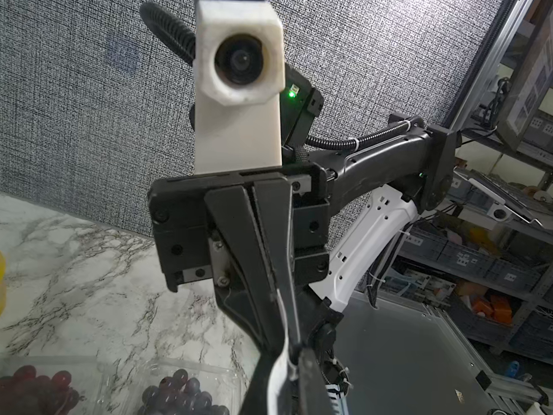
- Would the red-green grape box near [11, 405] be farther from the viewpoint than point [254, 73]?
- yes
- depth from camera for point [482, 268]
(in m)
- around 2.023 metres
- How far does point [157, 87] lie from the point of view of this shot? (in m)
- around 0.616 metres
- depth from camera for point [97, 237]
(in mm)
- around 599 millimetres
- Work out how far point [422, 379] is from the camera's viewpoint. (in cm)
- around 58.6 centimetres
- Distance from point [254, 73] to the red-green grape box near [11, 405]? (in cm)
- around 35.1 centimetres
